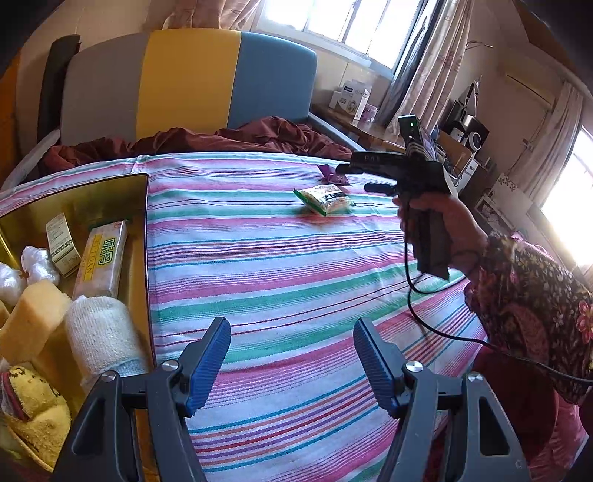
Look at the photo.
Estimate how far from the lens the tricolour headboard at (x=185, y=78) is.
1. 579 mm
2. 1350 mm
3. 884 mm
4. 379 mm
1
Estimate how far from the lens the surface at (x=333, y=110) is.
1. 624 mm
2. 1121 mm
2
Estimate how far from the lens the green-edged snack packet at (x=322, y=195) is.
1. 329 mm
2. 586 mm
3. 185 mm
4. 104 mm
1
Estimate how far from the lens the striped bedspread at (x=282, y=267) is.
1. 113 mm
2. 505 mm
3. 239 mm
3
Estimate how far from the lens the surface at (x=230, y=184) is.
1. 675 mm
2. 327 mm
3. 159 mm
2
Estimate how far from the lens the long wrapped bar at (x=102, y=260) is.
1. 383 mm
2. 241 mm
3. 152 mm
3
